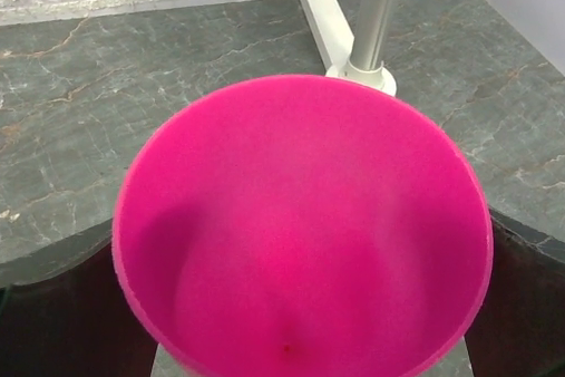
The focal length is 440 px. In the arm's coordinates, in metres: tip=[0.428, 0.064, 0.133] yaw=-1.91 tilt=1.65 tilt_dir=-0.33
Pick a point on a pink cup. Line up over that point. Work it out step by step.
Pink cup: at (293, 238)
Where the gripper would land: (309, 198)
Gap right in the image: about -0.005 m
Gap up in the image: about -0.015 m
Image right, in the arm's axes = (cos(yaw), sin(yaw)) = (cos(-1.91), sin(-1.91)) = (-0.333, -0.943)
Image up, in the arm's axes = (-sin(yaw), cos(yaw)) = (0.943, -0.333)
Move = gap right * image right + gap up * image up = -0.005 * (-0.333, -0.943) + (-0.015) * (0.943, -0.333) = (-0.012, 0.010) m
Target = tip + move = (0.428, 0.064) + (-0.012, 0.010) = (0.416, 0.074) m
Length of the move = sqrt((-0.012)^2 + 0.010^2) = 0.016 m
Lined up before moving (within 0.02 m)? 0.016 < 0.02, so yes
